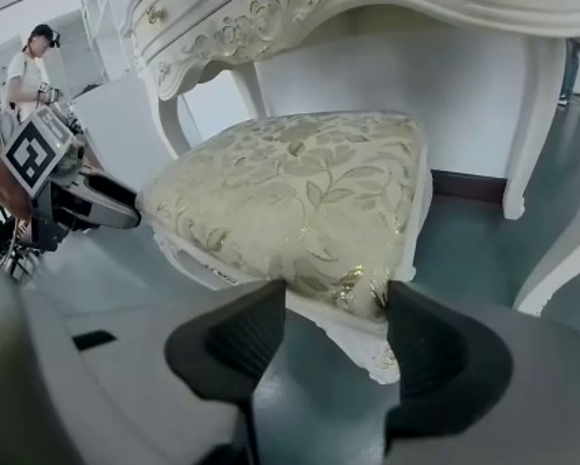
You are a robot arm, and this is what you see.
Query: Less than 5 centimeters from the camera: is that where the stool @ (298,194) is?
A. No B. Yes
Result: A
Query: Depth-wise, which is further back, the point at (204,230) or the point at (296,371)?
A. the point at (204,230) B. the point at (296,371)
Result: B
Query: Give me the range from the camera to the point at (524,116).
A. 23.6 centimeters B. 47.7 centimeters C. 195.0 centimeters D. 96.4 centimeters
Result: A
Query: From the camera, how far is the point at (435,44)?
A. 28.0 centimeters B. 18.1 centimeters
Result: A
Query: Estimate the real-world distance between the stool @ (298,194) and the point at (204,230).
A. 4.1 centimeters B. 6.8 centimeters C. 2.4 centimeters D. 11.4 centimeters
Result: B
